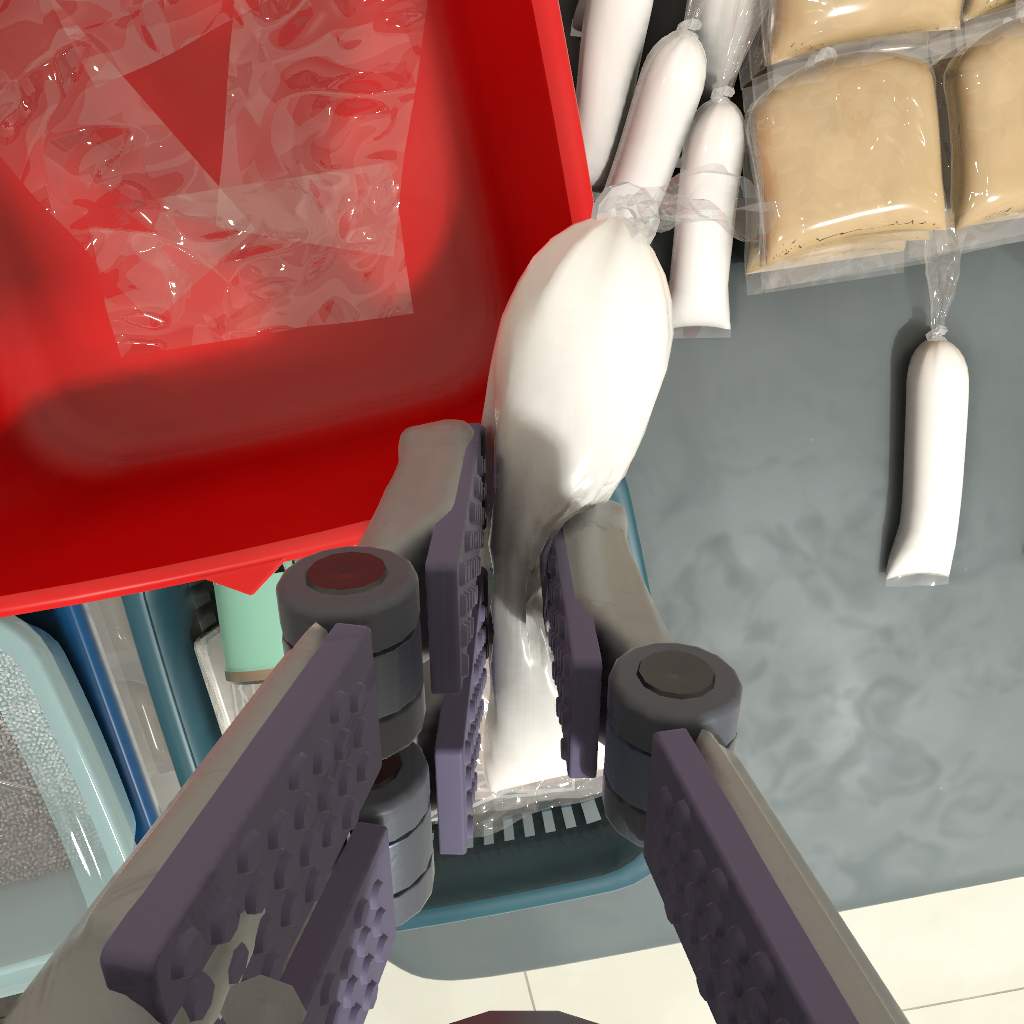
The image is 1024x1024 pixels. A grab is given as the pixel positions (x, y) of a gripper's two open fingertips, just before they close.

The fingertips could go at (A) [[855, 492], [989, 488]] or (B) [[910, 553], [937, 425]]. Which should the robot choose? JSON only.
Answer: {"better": "A", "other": "too_narrow"}

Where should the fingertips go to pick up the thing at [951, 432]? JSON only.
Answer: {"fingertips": [[878, 461], [971, 452]]}

